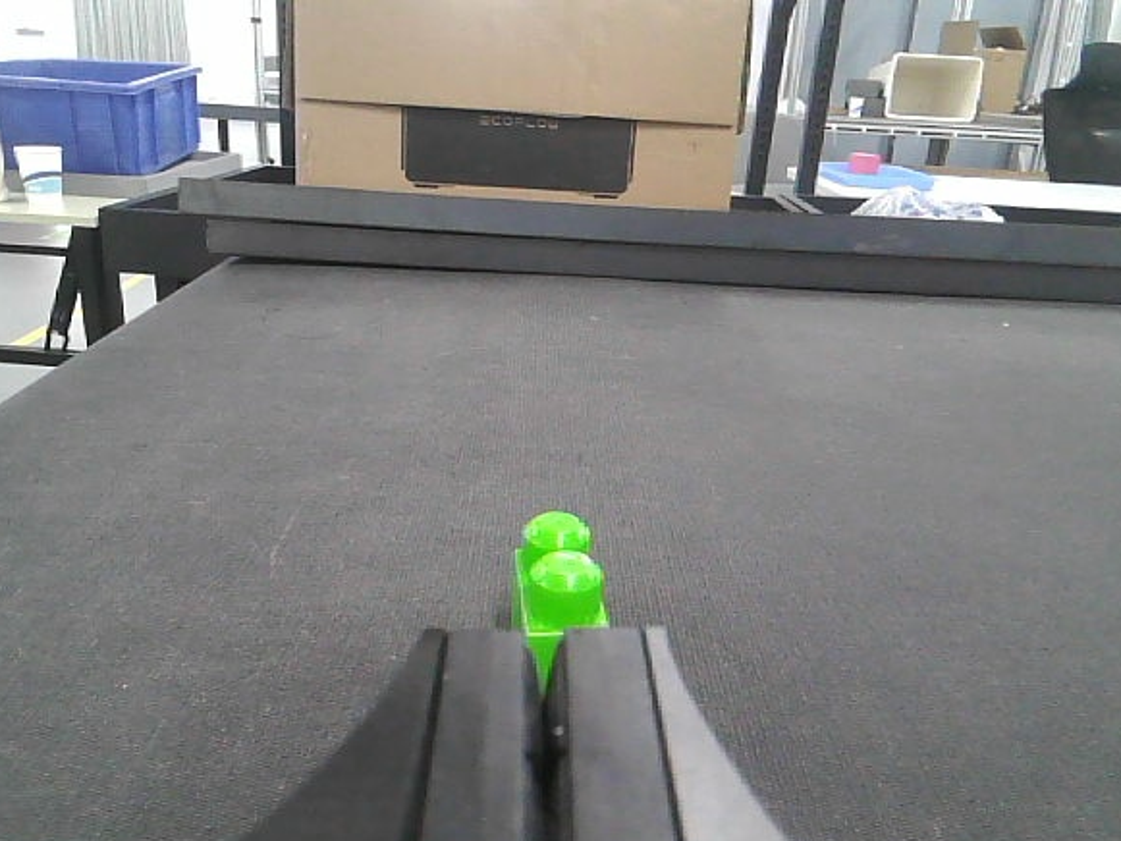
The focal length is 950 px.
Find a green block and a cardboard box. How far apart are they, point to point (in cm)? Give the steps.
Green block: at (562, 575), depth ≈ 35.1 cm
Cardboard box: at (519, 99), depth ≈ 91.7 cm
Offset in the image plane ≈ 36.6 cm
Depth offset = 91.7 − 35.1 = 56.6 cm
Distance = √(offset in the image plane² + depth offset²) = √(36.6² + 56.6²) = 67.4 cm
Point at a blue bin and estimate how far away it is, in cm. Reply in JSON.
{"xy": [76, 108], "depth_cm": 132.7}
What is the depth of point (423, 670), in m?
0.100
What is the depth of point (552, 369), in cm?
73.1
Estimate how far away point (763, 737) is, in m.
0.346
